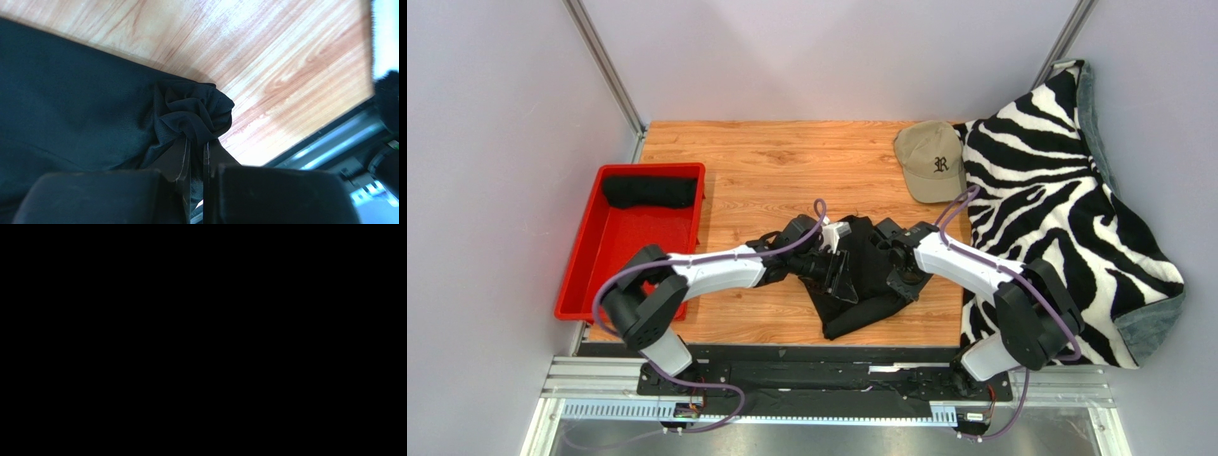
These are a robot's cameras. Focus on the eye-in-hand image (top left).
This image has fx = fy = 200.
Looking down the gripper's axis, the fingertips are behind the shirt at x=197, y=109 by 9 mm.
